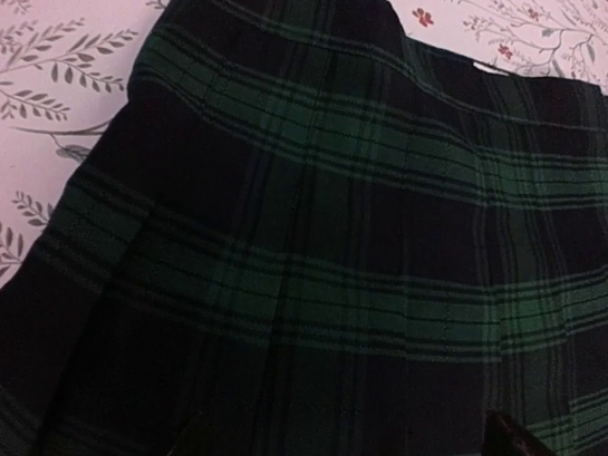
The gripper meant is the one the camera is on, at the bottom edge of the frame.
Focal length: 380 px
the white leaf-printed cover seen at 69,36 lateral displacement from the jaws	0.148 m left
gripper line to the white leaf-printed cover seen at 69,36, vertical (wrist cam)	0.124 m up
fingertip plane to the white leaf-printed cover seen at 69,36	0.113 m
